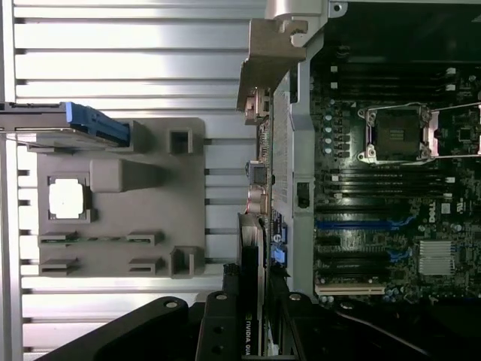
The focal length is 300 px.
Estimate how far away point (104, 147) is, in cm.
35.9
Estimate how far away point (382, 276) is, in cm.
38.4
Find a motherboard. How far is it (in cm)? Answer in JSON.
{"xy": [398, 127], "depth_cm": 37.7}
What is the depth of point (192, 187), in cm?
39.2
